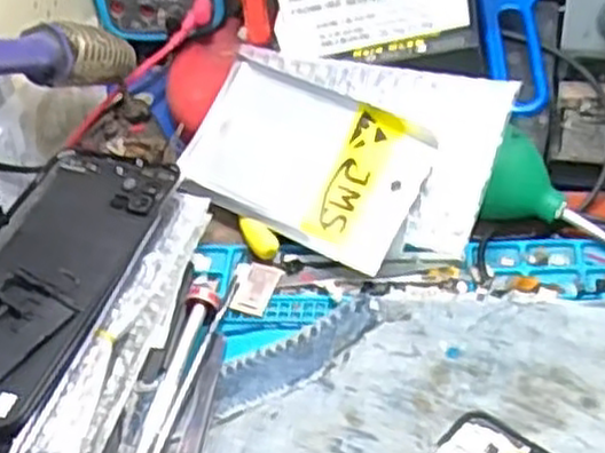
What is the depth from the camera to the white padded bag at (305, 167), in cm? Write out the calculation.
Opposite edges: (205, 114), (409, 212)
True size across the line of sight ≈ 12.0 cm
Size in pixels = √((409 − 205)² + (212 − 114)²) = 226 px
Focal length ≈ 850 px
Distance from the camera = focal length × true size ÷ size in pixels = 850 × 12.0 ÷ 226 = 45.1 cm
